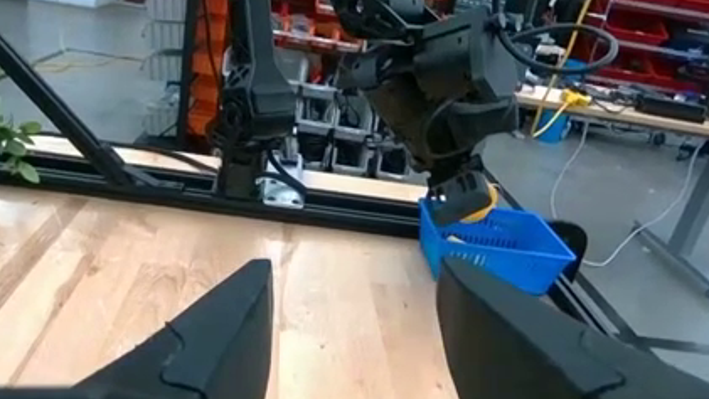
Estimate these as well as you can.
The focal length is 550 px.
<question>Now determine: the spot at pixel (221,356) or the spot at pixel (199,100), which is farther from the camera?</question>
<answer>The spot at pixel (199,100)</answer>
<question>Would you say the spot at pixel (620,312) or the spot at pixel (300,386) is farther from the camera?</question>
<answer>The spot at pixel (620,312)</answer>
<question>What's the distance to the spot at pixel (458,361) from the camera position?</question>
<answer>9.4 cm</answer>
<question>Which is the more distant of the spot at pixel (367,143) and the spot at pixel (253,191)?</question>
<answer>The spot at pixel (367,143)</answer>
